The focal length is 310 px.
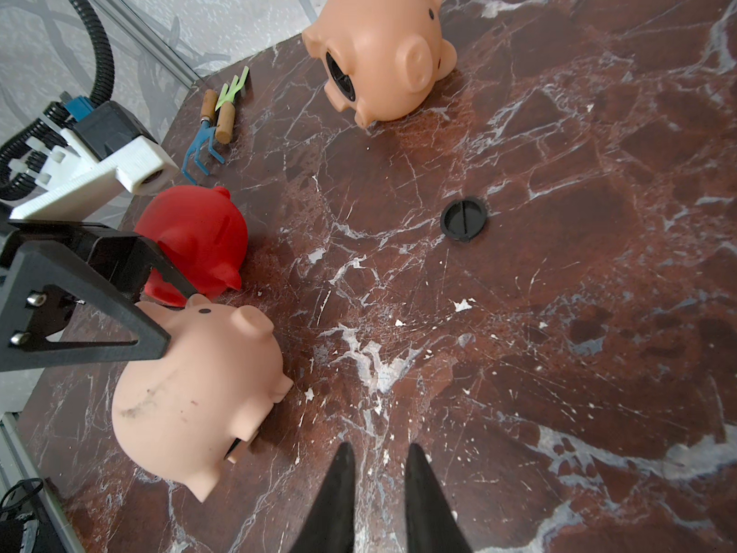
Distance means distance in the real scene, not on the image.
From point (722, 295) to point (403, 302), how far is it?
0.181 m

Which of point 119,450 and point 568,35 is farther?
point 119,450

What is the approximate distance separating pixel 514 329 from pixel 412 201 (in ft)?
0.445

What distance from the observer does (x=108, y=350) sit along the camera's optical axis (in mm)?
186

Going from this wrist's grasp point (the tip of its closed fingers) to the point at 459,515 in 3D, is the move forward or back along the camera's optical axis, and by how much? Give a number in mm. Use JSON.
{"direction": "forward", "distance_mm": 84}

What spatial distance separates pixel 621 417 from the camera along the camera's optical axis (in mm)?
159

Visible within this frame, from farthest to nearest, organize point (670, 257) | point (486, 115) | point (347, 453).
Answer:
point (486, 115) > point (670, 257) > point (347, 453)

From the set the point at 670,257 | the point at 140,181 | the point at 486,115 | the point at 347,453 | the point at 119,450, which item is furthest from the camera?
the point at 119,450

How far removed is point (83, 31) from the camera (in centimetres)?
60.6

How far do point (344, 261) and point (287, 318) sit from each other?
0.077m

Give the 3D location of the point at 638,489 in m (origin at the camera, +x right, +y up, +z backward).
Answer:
(0.132, -0.096, -0.146)

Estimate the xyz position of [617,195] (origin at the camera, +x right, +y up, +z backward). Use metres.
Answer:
(0.161, 0.049, -0.196)

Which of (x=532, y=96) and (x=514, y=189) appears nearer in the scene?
(x=514, y=189)

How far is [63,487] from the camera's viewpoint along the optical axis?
39.7 centimetres

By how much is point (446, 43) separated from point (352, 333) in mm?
261

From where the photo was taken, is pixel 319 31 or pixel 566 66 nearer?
pixel 566 66

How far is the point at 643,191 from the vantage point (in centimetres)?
19.0

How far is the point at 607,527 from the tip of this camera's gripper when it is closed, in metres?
0.140

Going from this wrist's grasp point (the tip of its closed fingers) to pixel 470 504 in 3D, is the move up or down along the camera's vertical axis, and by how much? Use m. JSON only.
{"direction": "down", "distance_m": 0.072}

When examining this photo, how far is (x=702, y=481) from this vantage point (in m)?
0.137

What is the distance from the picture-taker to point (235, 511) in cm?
25.7

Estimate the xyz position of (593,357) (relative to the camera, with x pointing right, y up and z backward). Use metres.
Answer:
(0.129, -0.043, -0.173)

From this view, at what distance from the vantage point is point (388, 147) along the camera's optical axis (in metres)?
0.319

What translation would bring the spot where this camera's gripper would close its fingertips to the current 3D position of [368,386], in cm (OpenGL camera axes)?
(-0.3, -2.7, -14.2)

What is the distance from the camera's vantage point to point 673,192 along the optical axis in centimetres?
18.1

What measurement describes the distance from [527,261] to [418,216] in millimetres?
98

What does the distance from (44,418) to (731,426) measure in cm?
76.9
